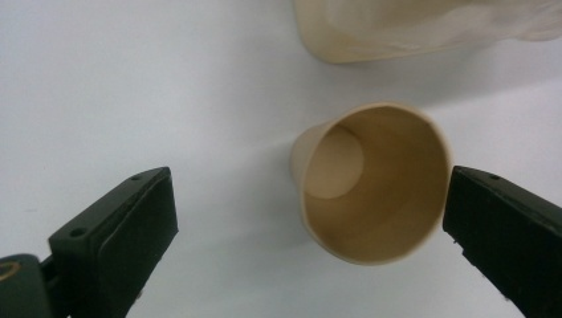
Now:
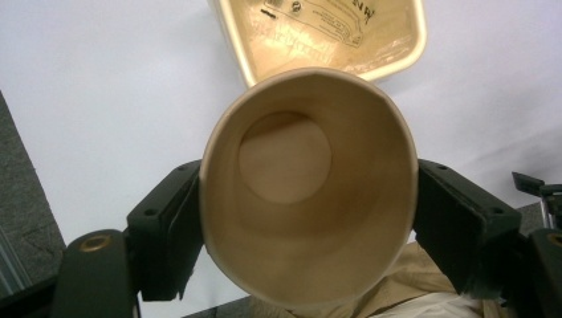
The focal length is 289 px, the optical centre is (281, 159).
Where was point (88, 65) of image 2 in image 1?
out of view
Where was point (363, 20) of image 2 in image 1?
out of view
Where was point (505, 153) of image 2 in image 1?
out of view
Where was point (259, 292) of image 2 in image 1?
moved
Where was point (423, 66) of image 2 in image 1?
out of view
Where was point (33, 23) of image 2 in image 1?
out of view
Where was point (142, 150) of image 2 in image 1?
[75, 120]
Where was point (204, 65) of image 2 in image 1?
out of view
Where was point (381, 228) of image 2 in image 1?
on the gripper
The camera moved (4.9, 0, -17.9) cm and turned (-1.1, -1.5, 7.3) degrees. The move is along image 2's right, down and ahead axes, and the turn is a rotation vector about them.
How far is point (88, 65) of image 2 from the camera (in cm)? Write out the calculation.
Same point in image 1: out of view, so can't triangulate
Depth ≈ 33.5 cm
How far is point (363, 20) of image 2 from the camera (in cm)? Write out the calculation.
Same point in image 1: out of view, so can't triangulate
Depth ≈ 29.9 cm
